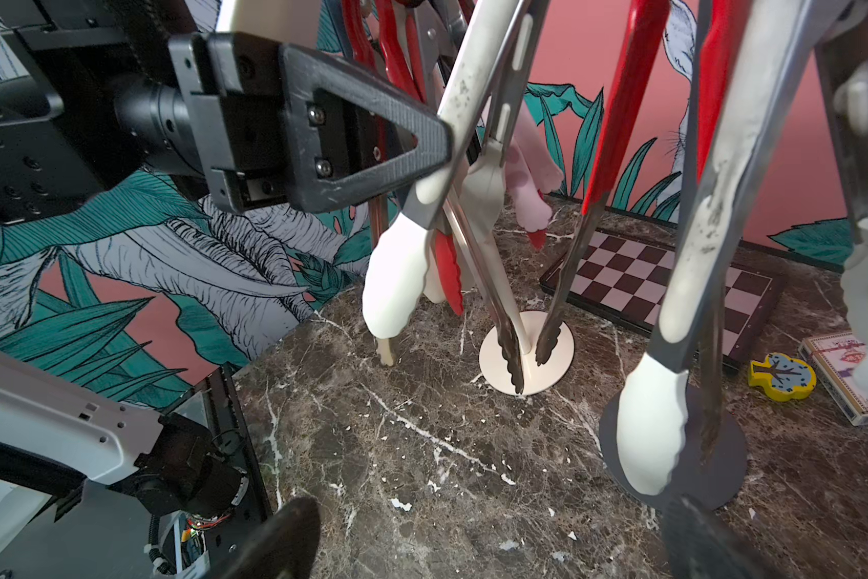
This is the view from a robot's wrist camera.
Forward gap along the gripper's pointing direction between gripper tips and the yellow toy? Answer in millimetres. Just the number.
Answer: 242
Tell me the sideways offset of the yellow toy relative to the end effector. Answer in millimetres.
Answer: 318 right
